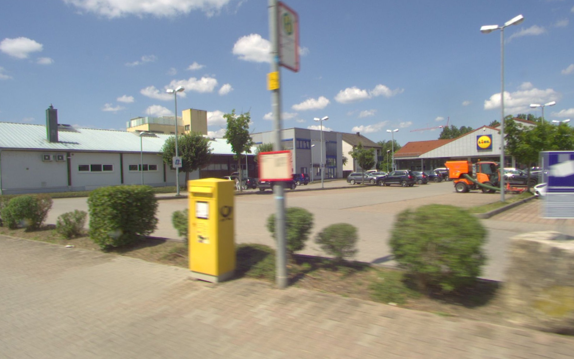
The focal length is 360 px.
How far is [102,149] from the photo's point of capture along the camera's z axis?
37.2 meters

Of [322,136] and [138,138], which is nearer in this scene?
[138,138]

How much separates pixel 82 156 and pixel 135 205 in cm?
3369

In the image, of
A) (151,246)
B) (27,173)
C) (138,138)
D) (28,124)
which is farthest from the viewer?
(138,138)

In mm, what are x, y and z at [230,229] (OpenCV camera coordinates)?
(-762, 644, 4855)

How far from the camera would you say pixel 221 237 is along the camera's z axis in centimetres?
467

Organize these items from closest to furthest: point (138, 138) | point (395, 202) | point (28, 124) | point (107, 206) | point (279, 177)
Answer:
1. point (279, 177)
2. point (107, 206)
3. point (395, 202)
4. point (28, 124)
5. point (138, 138)

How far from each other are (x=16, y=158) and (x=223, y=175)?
23.0 meters

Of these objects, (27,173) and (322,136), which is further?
(322,136)

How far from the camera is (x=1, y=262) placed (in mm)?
6725

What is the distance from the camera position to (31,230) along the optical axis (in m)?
9.41

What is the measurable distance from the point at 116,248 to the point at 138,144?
39.5m

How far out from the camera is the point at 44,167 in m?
33.4

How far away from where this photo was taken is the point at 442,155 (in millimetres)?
54297

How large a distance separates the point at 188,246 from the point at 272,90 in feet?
9.51

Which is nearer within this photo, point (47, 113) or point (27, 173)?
point (27, 173)

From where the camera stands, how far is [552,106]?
84.1 feet

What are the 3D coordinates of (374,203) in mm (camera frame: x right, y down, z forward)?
(4443, 1146, 17946)

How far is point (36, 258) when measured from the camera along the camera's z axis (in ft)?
22.7

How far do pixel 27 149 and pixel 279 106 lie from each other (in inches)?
1405

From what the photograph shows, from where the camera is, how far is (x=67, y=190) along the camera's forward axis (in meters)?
34.7

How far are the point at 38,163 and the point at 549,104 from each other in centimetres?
4253

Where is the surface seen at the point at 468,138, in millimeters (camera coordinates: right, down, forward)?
(26681, -5805, 51778)
